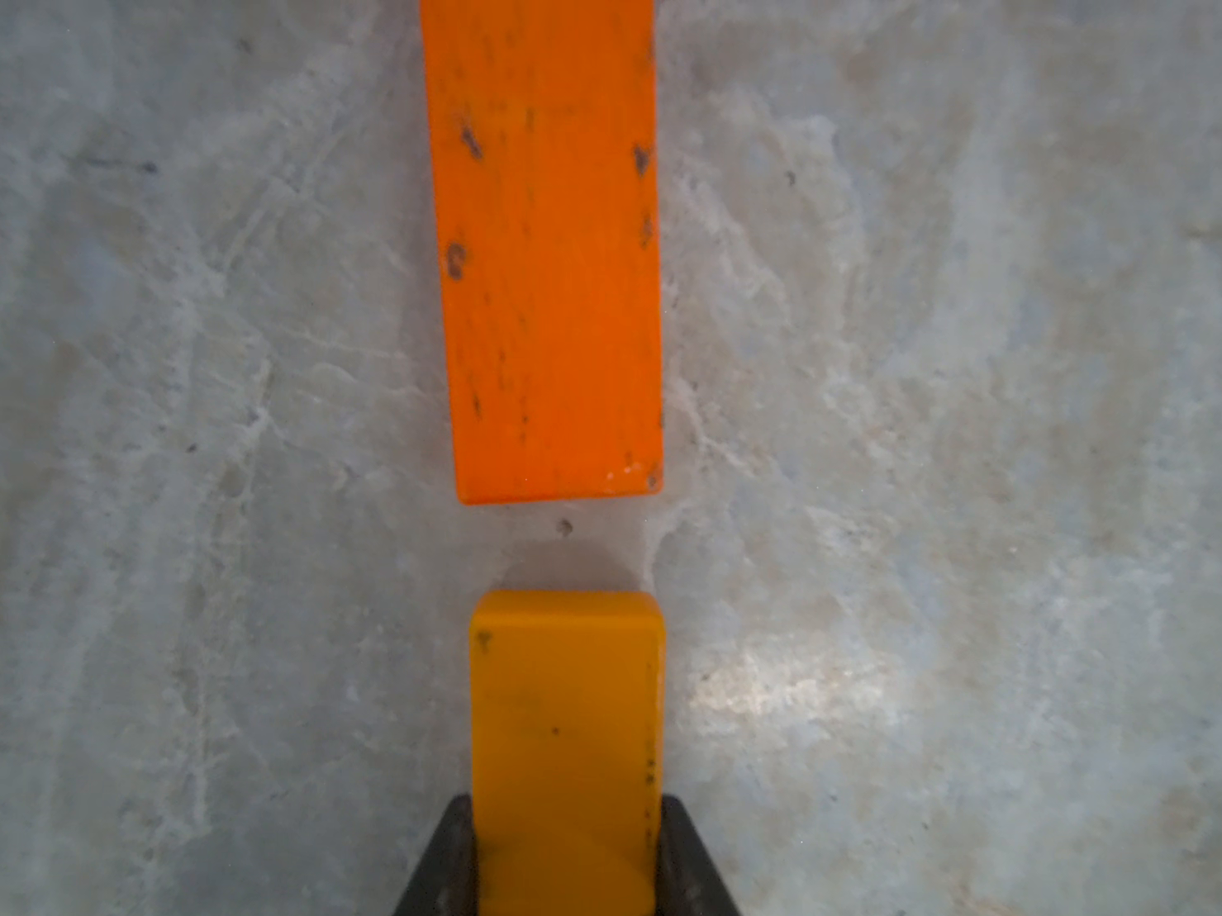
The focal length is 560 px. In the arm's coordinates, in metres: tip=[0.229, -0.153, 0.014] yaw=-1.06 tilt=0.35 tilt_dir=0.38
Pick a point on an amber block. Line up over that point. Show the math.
Amber block: pixel (567, 686)
Spot straight below the gripper: (568, 818)
Error right in the image ~ 0.000 m
Error up in the image ~ 0.028 m
Image right, in the arm's axes = (cos(yaw), sin(yaw)) = (cos(-1.06), sin(-1.06)) = (0.489, -0.872)
Image up, in the arm's axes = (-sin(yaw), cos(yaw)) = (0.872, 0.489)
Move = error right * image right + error up * image up = 0.000 * (0.489, -0.872) + 0.028 * (0.872, 0.489) = (0.024, 0.014) m
Goal = tip + move = (0.229, -0.153) + (0.024, 0.014) = (0.253, -0.139) m
Length of the move = sqrt(0.024**2 + 0.014**2) = 0.028 m
Lined up to begin with (within 0.02 m)? 0.028 >= 0.02, so no
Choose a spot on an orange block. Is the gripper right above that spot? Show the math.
Orange block: pixel (550, 257)
Spot straight below the gripper: (568, 818)
Error right in the image ~ -0.003 m
Error up in the image ~ 0.083 m
Image right, in the arm's axes = (cos(yaw), sin(yaw)) = (cos(-1.06), sin(-1.06)) = (0.489, -0.872)
Image up, in the arm's axes = (-sin(yaw), cos(yaw)) = (0.872, 0.489)
Move = error right * image right + error up * image up = -0.003 * (0.489, -0.872) + 0.083 * (0.872, 0.489) = (0.071, 0.043) m
Goal = tip + move = (0.229, -0.153) + (0.071, 0.043) = (0.300, -0.110) m
Length of the move = sqrt(0.071**2 + 0.043**2) = 0.083 m
Lined up (within 0.02 m)? 0.083 >= 0.02, so no
